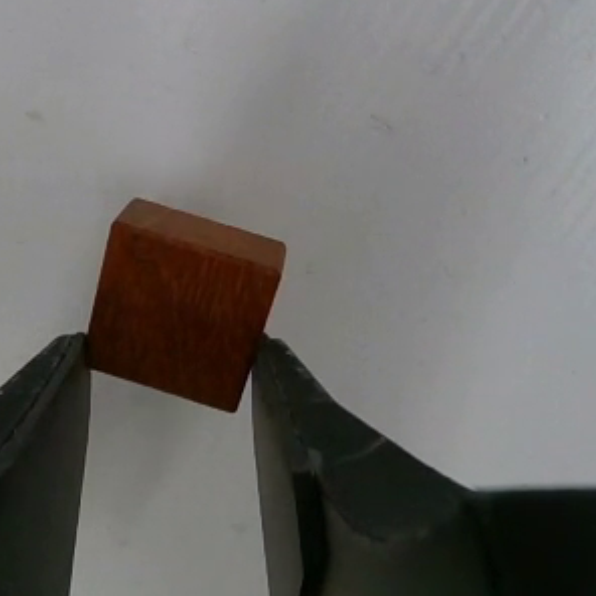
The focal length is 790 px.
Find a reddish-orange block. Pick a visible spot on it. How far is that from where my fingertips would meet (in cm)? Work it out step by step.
Where the fingertips would meet: at (168, 355), depth ≈ 14.9 cm
Reddish-orange block: at (186, 278), depth ≈ 13.2 cm
Forward = object depth - fingertip depth = 13.2 - 14.9 = -1.7 cm
Right of the fingertips ≈ 0.4 cm
Down from the fingertips ≈ -1.5 cm
Distance = sqrt(forward^2 + right^2 + down^2) = sqrt((-1.7)^2 + 0.4^2 + (-1.5)^2) = 2.3 cm
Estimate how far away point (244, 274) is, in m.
0.130
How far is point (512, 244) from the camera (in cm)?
16.1
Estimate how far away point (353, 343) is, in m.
0.173
